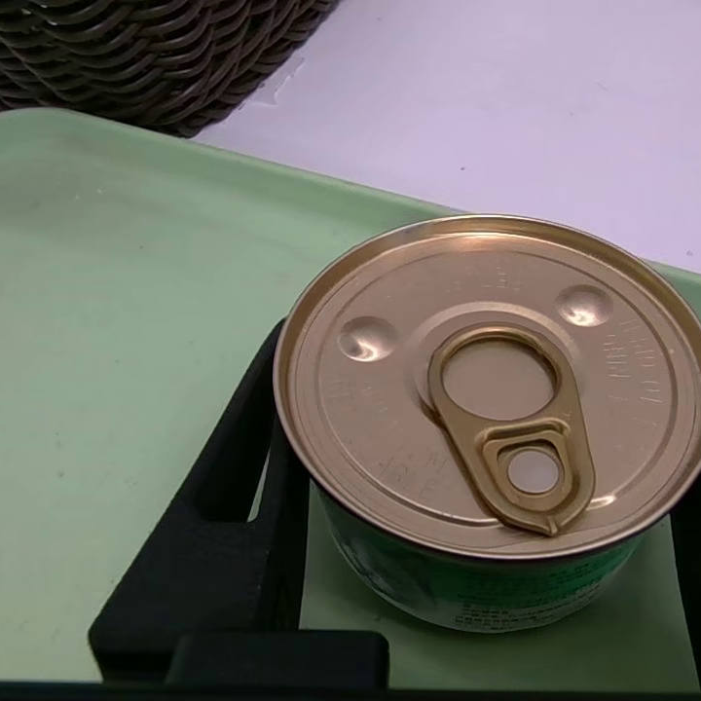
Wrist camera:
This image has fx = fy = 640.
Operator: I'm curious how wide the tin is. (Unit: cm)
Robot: about 6.6 cm
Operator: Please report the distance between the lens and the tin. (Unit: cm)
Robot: about 9.9 cm
